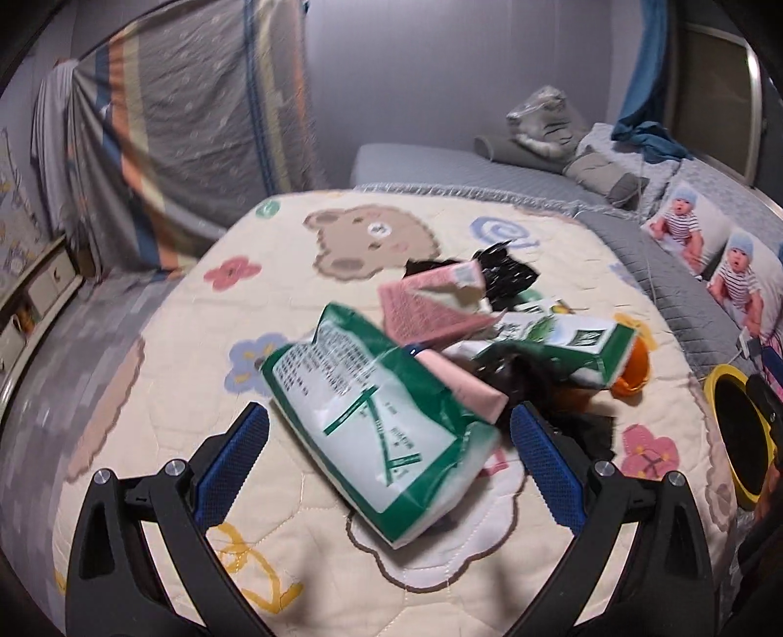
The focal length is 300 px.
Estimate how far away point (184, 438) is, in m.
0.190
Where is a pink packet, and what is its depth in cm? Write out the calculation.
Location: (433, 306)
Edge pixels: (384, 322), (485, 293)
Size in the image = √((485 − 384)² + (322 − 293)²) = 105 px
Physical size ≈ 9.5 cm
Depth = focal length × physical size / size in the image = 300 × 9.5 / 105 = 27.1 cm
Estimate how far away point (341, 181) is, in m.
1.874
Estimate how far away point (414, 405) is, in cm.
16.1
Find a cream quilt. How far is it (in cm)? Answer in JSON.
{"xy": [308, 565], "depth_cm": 13.4}
